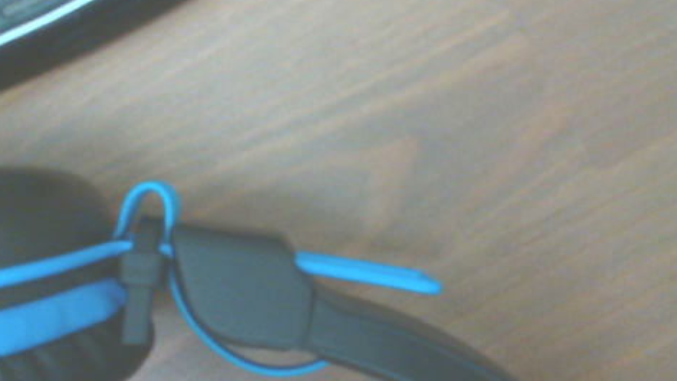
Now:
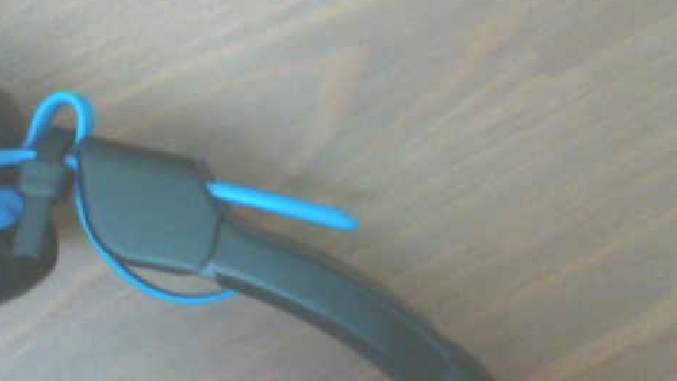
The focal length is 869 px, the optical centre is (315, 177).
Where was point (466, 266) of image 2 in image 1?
[518, 354]
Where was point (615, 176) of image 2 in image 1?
[665, 266]
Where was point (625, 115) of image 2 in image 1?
[675, 206]
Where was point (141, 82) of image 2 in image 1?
[198, 174]
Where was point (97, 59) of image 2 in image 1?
[155, 152]
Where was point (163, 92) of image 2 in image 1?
[219, 184]
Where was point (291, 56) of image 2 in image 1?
[343, 148]
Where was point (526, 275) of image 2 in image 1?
[577, 363]
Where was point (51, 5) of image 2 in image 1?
[111, 100]
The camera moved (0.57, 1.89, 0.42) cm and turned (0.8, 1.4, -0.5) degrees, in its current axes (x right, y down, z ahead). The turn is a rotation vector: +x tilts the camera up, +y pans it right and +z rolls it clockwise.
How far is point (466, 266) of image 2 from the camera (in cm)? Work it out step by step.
Same point in image 1: (518, 354)
Lens distortion: small
With the camera's turn undone = (518, 354) rotated by (-0.8, -1.4, 0.5) degrees = (495, 367)
Shift in y = 367 - 266 = 101 px
Pixels from centre = 367 - 177 = 190 px
Depth = (focal length * move down - pixels from centre * move ahead) / shift = (869 * 1.89 - 190 * 0.42) / 101 = (1642.41 - 79.8) / 101 = 1562.61 / 101 = 15.5 cm
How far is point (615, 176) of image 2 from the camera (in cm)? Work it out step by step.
Same point in image 1: (665, 266)
Lens distortion: small
With the camera's turn undone = (665, 266) rotated by (-0.8, -1.4, 0.5) degrees = (640, 280)
Shift in y = 280 - 176 = 104 px
Pixels from centre = 280 - 177 = 103 px
Depth = (focal length * move down - pixels from centre * move ahead) / shift = (869 * 1.89 - 103 * 0.42) / 104 = (1642.41 - 43.26) / 104 = 1599.15 / 104 = 15.4 cm
